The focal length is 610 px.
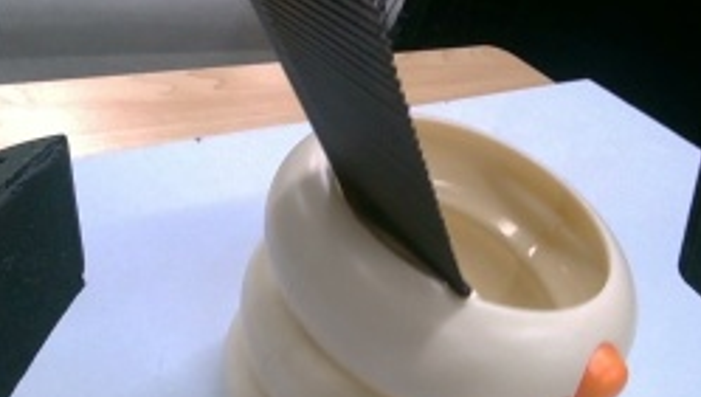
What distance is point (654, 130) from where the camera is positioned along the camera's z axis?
50.8cm

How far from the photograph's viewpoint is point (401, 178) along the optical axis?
11.5 centimetres

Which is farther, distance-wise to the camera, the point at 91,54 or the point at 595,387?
the point at 91,54

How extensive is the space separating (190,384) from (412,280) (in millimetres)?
112

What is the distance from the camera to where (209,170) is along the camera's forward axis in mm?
304

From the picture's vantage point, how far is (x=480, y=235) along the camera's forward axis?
209mm

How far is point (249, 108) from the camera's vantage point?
1.288 ft

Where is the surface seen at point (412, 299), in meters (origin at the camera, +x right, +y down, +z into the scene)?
(0.013, 0.022, 0.136)

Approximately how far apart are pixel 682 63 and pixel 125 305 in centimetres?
116.7

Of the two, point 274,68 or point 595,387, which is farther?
point 274,68

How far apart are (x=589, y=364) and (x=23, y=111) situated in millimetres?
306

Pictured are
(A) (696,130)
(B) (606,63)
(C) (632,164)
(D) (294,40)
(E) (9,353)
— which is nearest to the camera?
(E) (9,353)

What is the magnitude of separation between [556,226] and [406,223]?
3.19 inches

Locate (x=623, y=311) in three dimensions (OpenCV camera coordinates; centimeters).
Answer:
(6.6, 2.7, 15.5)

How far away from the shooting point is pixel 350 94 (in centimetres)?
10.8

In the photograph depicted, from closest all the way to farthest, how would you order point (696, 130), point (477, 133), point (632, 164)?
point (477, 133)
point (632, 164)
point (696, 130)

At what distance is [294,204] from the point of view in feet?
0.504

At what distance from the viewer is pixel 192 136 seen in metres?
0.350

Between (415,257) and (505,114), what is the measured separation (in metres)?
0.340

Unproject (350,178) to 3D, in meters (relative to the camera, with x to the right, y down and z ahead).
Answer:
(0.000, -0.005, 0.141)

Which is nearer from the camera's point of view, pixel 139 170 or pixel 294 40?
pixel 294 40

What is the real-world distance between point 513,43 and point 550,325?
1356 mm

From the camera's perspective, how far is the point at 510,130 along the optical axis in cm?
43.8
